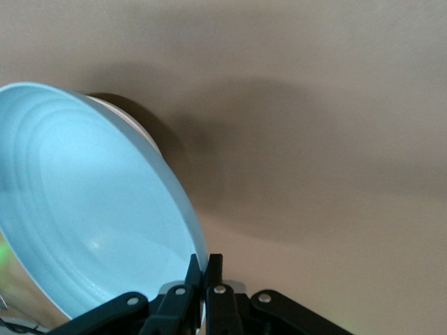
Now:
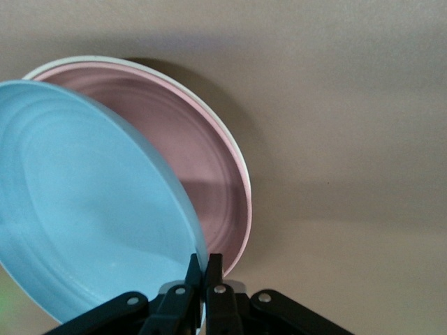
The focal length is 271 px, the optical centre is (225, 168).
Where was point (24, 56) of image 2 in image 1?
[51, 82]
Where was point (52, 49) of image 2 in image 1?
[67, 81]
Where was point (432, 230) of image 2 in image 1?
[287, 217]
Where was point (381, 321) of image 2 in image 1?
[266, 276]
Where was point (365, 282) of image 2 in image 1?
[252, 246]
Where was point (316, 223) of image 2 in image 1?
[218, 203]
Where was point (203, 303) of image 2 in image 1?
on the gripper
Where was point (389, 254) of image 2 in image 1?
[264, 229]
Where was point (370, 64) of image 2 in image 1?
[238, 114]
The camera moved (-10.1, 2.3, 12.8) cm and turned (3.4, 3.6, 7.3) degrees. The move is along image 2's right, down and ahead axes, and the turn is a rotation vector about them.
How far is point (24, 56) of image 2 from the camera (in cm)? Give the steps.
In image 1: (51, 82)
Lens distortion: small
Corrected for the turn = (51, 82) rotated by (-3.4, -3.6, -7.3) degrees = (20, 120)
Disparity in y = 120 − 56 = 64 px
Pixels from centre = 120 − 168 = -48 px
Depth = (focal length × move down − pixels from centre × move ahead) / disparity = (271 × 2.3 − (-48) × 12.8) / 64 = (623.3 − (-614.4)) / 64 = 1237.7 / 64 = 19.3 cm
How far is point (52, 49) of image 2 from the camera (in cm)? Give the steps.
In image 1: (67, 81)
Lens distortion: small
Corrected for the turn = (67, 81) rotated by (-3.4, -3.6, -7.3) degrees = (37, 117)
Disparity in y = 117 − 49 = 68 px
Pixels from centre = 117 − 168 = -51 px
Depth = (focal length × move down − pixels from centre × move ahead) / disparity = (271 × 2.3 − (-51) × 12.8) / 68 = (623.3 − (-652.8)) / 68 = 1276.1 / 68 = 18.8 cm
